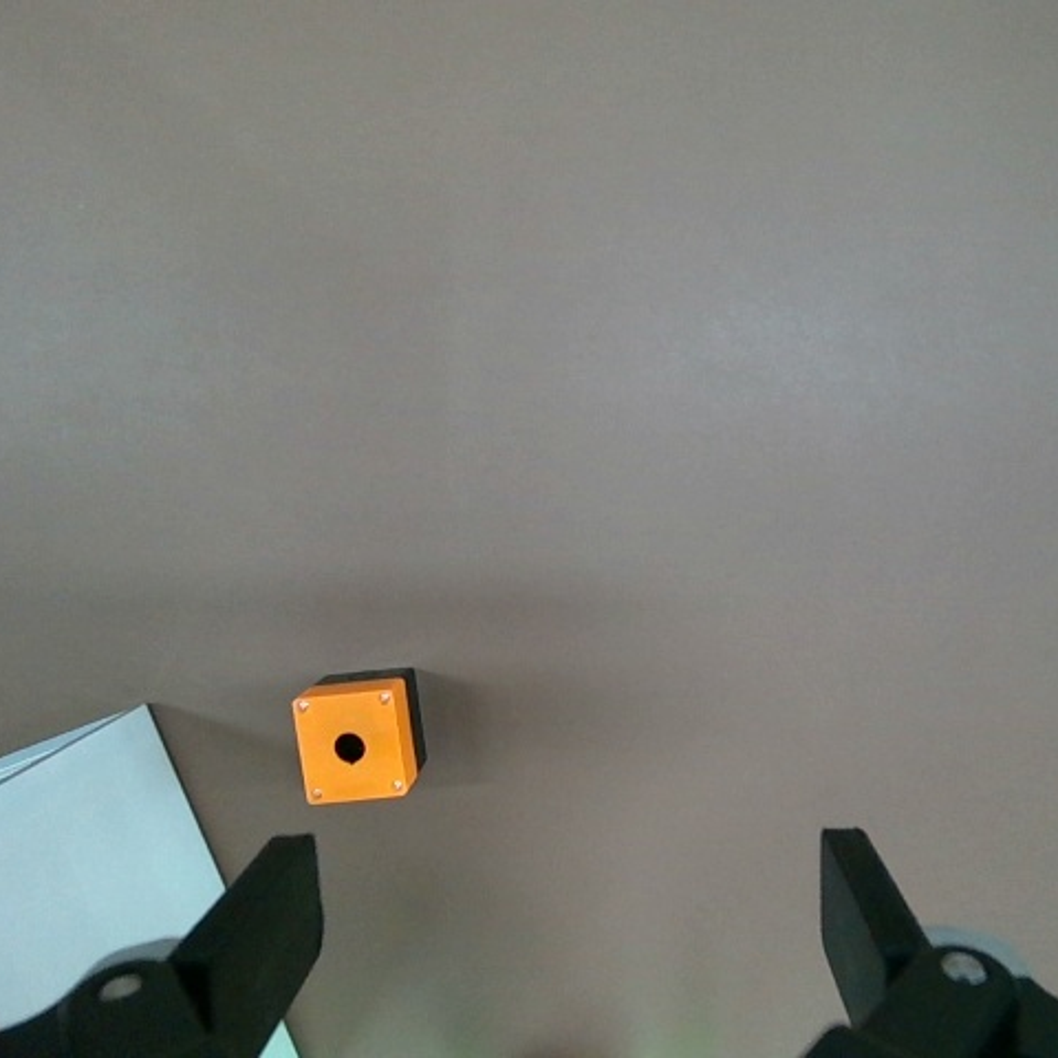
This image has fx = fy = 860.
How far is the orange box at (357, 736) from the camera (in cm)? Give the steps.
Actual size ≈ 8.3 cm
Opposite edges: (299, 744), (419, 729)
Size in pixels = sqrt((419 - 299)^2 + (744 - 729)^2) = 121 px
Depth = focal length * actual size / size in pixels = 860 * 8.3 / 121 = 59.0 cm
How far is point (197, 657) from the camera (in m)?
0.65
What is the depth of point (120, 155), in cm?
61.3
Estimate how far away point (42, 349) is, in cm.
62.8
